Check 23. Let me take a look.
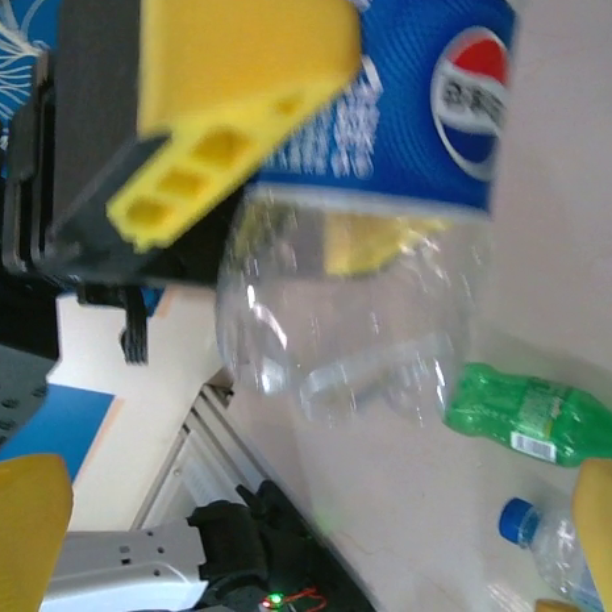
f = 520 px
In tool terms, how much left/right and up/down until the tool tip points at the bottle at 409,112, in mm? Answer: 15 right, 60 up
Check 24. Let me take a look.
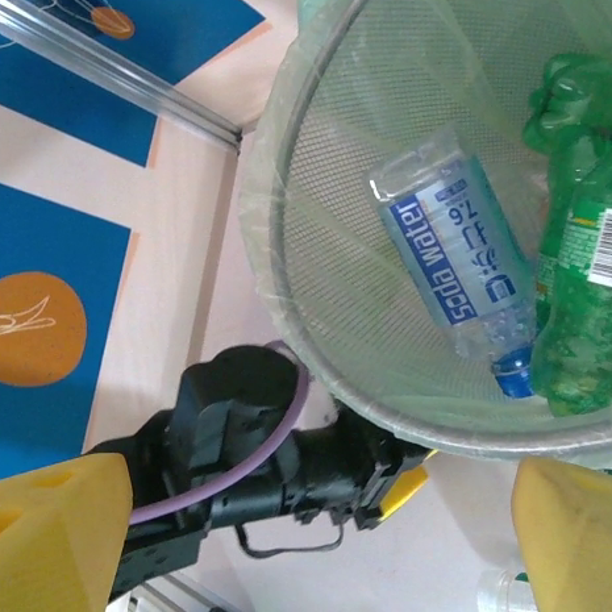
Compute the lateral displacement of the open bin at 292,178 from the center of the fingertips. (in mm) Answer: 16 left
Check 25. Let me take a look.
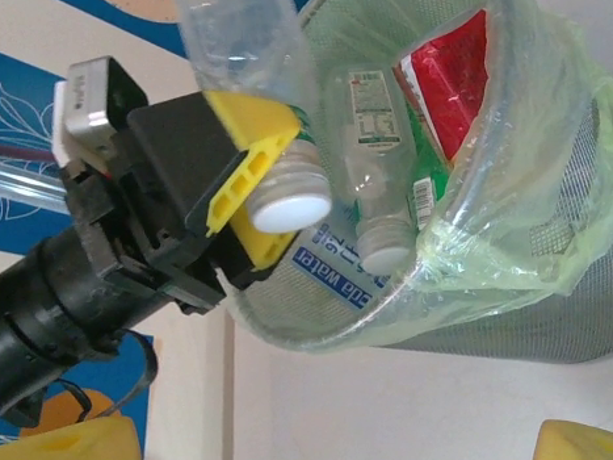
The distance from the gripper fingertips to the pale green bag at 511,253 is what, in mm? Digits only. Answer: 158
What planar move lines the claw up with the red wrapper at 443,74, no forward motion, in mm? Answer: 50 right, 41 up
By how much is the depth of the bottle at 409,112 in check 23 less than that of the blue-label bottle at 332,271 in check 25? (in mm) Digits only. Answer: 291
